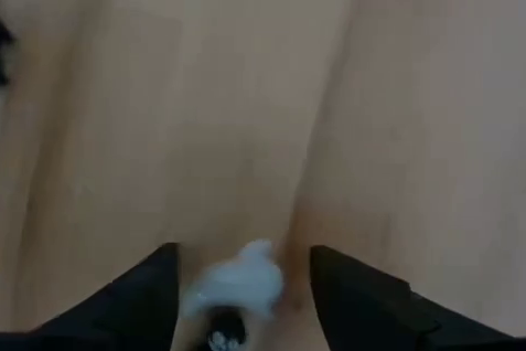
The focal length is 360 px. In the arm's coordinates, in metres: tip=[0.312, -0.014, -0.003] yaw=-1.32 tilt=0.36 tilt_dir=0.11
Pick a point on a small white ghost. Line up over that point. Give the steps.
Small white ghost: at (242, 283)
Going straight down, the gripper lands at: (253, 262)
Gap right in the image ≈ -0.003 m
Gap up in the image ≈ -0.007 m
Image right, in the arm's axes = (cos(yaw), sin(yaw)) = (cos(-1.32), sin(-1.32)) = (0.248, -0.969)
Image up, in the arm's axes = (-sin(yaw), cos(yaw)) = (0.969, 0.248)
Move = gap right × image right + gap up × image up = -0.003 × (0.248, -0.969) + (-0.007) × (0.969, 0.248) = (-0.008, 0.001) m
Goal = tip + move = (0.312, -0.014) + (-0.008, 0.001) = (0.304, -0.013) m
Length of the move = √((-0.008)² + 0.001²) = 0.008 m
Already lined up (within 0.02 m)? 0.008 < 0.02, so yes
